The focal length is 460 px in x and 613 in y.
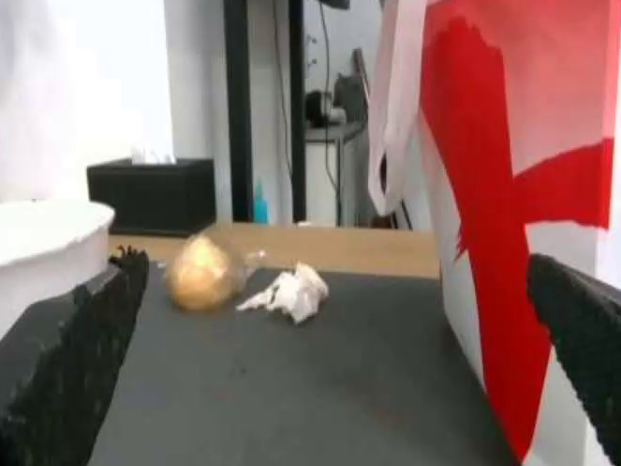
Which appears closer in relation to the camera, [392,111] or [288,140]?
[392,111]

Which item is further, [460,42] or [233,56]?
[233,56]

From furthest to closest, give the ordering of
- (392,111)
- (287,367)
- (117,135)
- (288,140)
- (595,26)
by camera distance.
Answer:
(288,140)
(117,135)
(287,367)
(392,111)
(595,26)

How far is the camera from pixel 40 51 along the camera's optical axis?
3.060 ft

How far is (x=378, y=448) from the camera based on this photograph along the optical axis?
0.31m

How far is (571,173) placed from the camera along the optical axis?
0.712 feet

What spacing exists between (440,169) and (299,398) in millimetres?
176

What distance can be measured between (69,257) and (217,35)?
0.77 m

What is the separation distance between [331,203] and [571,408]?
1.93 metres

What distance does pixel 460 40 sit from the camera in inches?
10.36

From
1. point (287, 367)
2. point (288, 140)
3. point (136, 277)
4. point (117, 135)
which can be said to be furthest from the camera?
point (288, 140)

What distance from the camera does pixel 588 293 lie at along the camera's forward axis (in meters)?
0.10

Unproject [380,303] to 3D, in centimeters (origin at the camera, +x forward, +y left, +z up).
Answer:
(53.3, -8.2, -6.2)

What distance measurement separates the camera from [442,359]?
1.370 ft

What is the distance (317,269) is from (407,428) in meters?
0.33

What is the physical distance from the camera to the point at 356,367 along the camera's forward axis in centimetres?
40.9

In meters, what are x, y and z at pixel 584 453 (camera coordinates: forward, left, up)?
(0.222, -0.136, -0.082)

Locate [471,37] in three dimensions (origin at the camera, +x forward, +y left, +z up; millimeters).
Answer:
(254, -88, 80)

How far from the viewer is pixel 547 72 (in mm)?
218

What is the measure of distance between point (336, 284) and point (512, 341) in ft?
1.10

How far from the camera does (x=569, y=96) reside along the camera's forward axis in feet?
0.70

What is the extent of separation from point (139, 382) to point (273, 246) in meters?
0.35

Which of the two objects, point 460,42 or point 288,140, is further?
point 288,140
